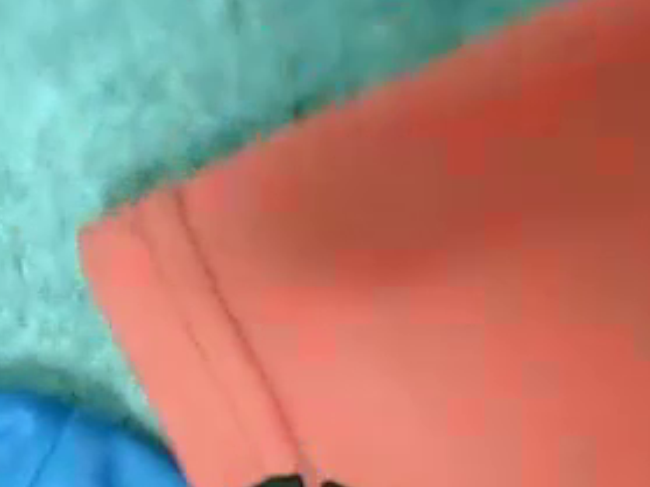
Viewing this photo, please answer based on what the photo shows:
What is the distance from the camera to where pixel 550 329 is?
0.515 ft

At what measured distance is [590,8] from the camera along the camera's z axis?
6.24 inches

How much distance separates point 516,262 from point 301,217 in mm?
33

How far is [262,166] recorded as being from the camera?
0.162 metres

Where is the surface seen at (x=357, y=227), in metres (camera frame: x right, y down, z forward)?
(0.005, -0.002, 0.159)

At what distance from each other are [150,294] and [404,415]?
1.74 inches

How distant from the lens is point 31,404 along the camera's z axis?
174mm

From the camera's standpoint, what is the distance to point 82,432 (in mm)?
172

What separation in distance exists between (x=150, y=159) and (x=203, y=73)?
0.054 ft

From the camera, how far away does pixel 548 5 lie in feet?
0.529

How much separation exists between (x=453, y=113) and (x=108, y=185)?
59mm

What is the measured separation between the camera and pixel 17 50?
17.6 centimetres

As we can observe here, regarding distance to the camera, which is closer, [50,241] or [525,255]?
[525,255]

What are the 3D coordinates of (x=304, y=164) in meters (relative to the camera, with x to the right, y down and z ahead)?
(-0.003, -0.012, 0.160)

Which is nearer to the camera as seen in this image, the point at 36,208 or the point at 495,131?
the point at 495,131

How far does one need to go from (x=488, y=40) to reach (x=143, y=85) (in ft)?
0.182

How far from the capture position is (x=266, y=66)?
17.0 centimetres

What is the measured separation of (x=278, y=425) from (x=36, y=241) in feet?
0.172

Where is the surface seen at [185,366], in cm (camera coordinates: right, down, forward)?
(-2.2, 2.0, 16.6)

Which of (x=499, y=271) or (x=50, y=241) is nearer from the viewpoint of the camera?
(x=499, y=271)

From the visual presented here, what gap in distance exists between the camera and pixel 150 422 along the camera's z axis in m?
0.179
